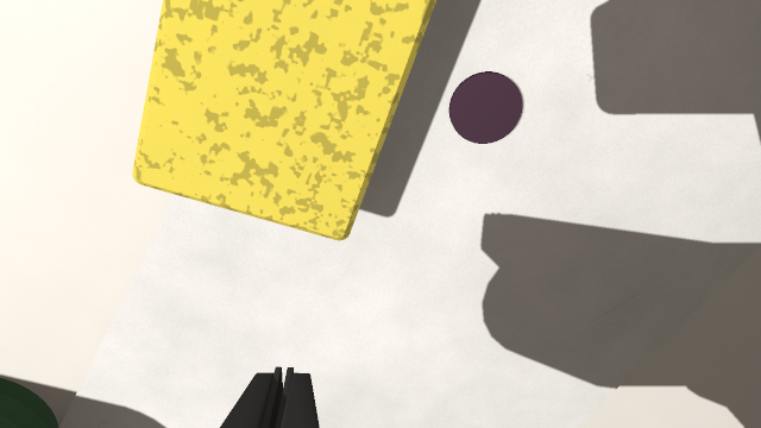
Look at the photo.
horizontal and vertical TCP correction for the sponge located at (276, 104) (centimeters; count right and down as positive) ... [-1.2, -3.2]
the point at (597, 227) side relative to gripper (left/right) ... right
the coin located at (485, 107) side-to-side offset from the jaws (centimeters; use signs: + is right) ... +5.3
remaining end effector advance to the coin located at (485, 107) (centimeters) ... 11.5
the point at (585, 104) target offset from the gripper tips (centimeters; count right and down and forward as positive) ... [+8.8, -2.2, +11.8]
